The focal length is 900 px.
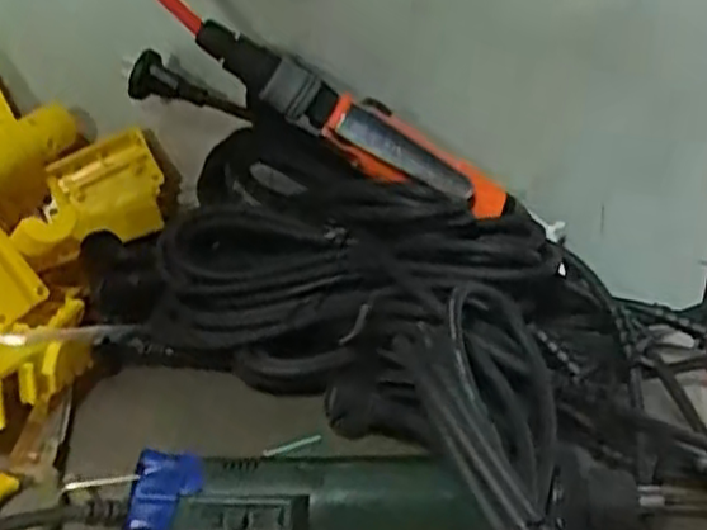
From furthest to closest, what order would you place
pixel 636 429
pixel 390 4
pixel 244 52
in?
pixel 390 4 → pixel 244 52 → pixel 636 429

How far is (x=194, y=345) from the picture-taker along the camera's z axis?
54.0 centimetres

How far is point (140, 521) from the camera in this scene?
37.6cm

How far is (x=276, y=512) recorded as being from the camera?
377mm

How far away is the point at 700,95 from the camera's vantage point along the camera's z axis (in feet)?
2.104

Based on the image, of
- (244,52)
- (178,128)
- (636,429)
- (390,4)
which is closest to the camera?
(636,429)

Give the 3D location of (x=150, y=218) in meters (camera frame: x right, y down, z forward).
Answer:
(-0.143, -0.033, 0.637)

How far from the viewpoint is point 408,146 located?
0.509 m

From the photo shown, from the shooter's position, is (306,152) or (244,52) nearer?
(244,52)

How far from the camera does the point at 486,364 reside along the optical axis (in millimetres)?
420

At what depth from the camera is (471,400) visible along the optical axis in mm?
365

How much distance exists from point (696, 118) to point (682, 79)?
0.107m

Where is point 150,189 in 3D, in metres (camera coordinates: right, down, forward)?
(-0.142, -0.053, 0.633)

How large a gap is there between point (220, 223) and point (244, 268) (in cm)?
3.0

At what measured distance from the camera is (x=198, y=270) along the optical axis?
1.746ft

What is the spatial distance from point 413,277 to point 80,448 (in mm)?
244

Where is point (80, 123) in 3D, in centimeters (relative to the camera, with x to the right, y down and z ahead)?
(-19.9, -10.3, 66.2)

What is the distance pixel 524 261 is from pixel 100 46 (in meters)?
0.341

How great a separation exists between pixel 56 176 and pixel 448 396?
1.263 ft

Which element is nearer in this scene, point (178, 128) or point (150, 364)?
point (150, 364)

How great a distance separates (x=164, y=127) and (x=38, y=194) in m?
0.098

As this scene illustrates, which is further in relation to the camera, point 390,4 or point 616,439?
point 390,4

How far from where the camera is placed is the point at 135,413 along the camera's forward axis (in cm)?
55.5
